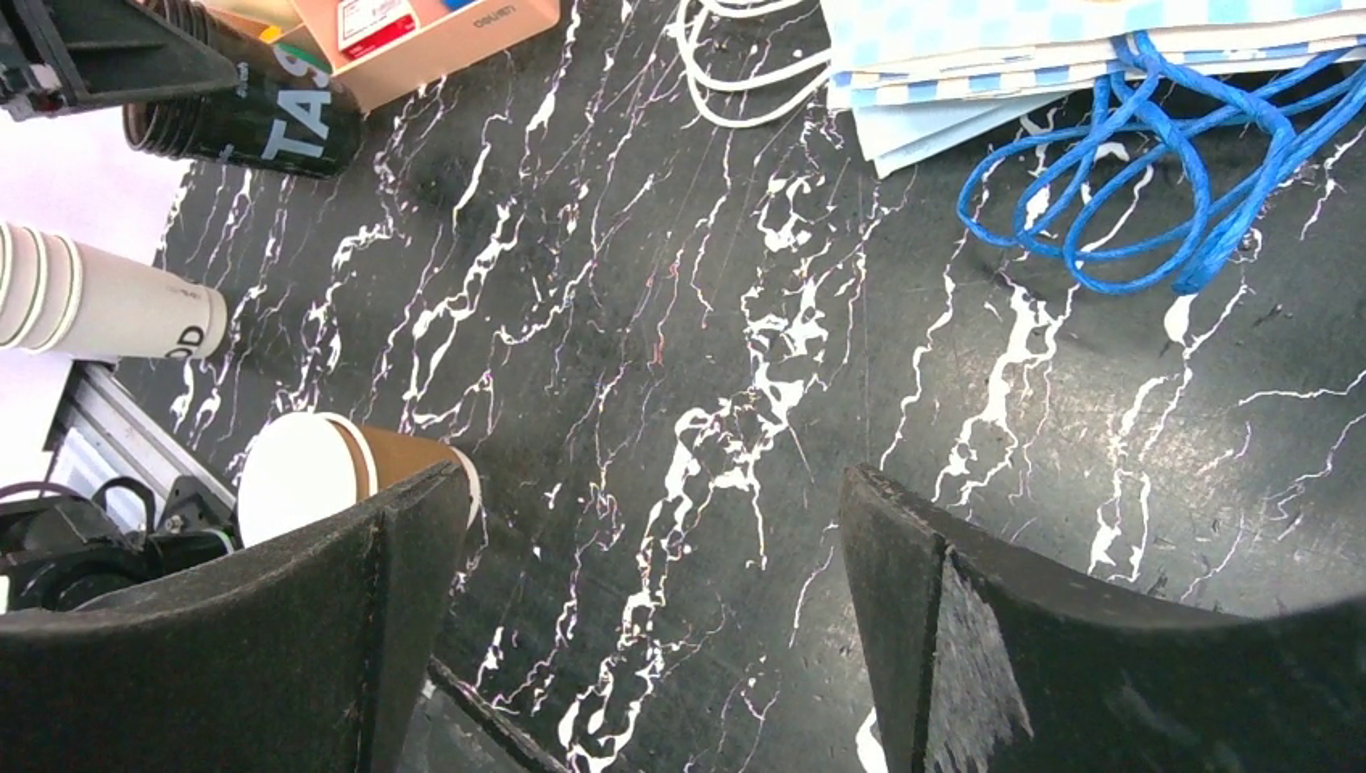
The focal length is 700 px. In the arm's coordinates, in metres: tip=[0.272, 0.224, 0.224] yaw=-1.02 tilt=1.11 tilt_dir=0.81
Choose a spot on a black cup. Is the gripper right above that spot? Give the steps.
Black cup: pixel (282, 124)
Spot straight below the gripper: (865, 497)
Error right in the image ≈ -0.307 m
Error up in the image ≈ 0.221 m
Image right, in the arm's axes = (cos(yaw), sin(yaw)) = (cos(-1.02), sin(-1.02)) = (0.523, -0.852)
Image up, in the arm's axes = (-sin(yaw), cos(yaw)) = (0.852, 0.523)
Move = error right × image right + error up × image up = -0.307 × (0.523, -0.852) + 0.221 × (0.852, 0.523) = (0.028, 0.377) m
Target = tip + move = (0.272, 0.224) + (0.028, 0.377) = (0.300, 0.601) m
Distance to move = √(0.028² + 0.377²) = 0.378 m
Lined up (within 0.02 m)? 0.378 ≥ 0.02, so no
